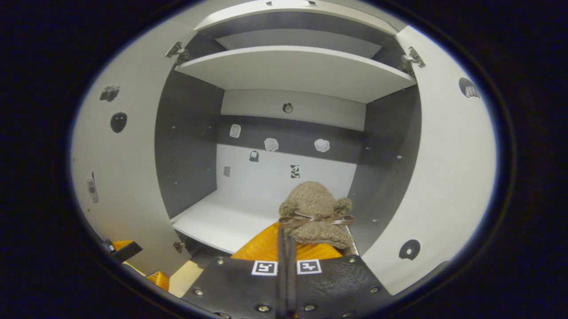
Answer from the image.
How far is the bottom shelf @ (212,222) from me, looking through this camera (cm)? Approx. 32.5 centimetres
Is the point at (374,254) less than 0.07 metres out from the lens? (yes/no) No
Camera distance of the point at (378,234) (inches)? Approx. 7.3 inches
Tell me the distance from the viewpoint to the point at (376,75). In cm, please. Approx. 17.7 centimetres
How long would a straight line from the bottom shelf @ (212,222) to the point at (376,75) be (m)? Approx. 0.552 metres
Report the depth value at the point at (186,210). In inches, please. Approx. 13.1 inches
